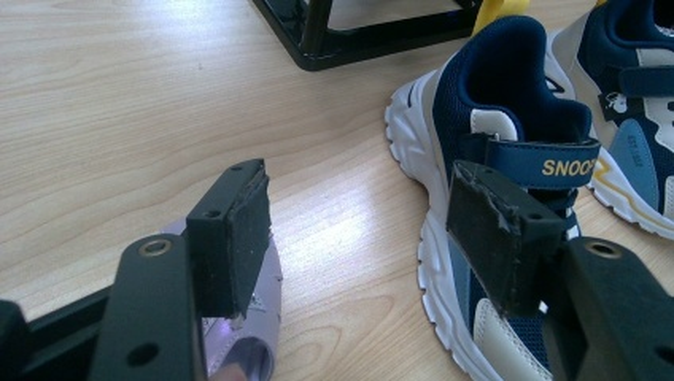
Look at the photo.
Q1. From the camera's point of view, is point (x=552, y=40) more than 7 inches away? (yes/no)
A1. Yes

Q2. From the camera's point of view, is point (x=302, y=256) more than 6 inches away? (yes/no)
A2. Yes

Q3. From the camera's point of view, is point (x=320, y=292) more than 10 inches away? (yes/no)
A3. No

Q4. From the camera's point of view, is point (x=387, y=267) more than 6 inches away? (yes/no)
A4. Yes

